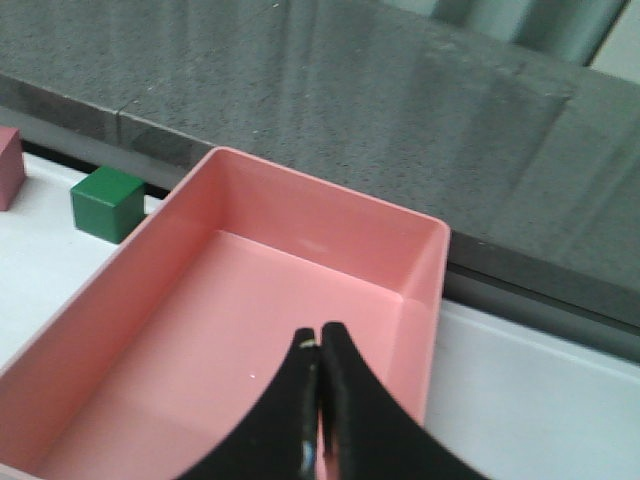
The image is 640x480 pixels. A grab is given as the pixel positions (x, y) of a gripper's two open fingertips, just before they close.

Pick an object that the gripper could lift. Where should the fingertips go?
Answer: [[67, 201], [139, 228]]

